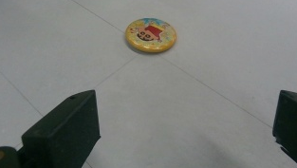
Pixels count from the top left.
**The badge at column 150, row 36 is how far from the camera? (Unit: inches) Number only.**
7

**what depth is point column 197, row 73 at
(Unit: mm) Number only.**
160

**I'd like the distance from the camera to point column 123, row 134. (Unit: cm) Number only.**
13

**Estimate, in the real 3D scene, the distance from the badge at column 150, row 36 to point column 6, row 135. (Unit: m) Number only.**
0.12

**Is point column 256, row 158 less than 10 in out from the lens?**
Yep

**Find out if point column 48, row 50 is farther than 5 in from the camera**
Yep

